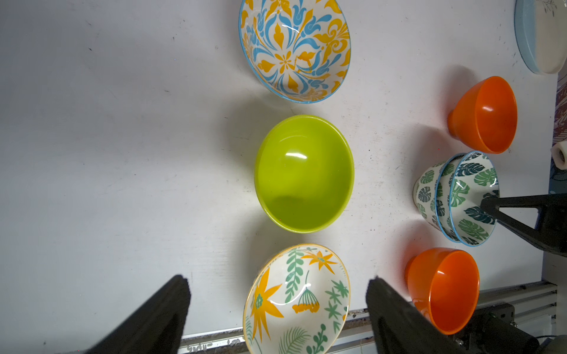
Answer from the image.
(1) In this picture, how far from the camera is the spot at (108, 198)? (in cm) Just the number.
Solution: 19.3
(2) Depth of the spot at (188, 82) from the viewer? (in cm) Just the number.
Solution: 21.4
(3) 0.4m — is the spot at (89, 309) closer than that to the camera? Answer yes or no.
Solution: yes
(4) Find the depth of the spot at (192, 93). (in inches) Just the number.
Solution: 8.5
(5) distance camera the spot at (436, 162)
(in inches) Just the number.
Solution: 13.5
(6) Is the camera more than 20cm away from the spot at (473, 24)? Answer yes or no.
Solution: yes
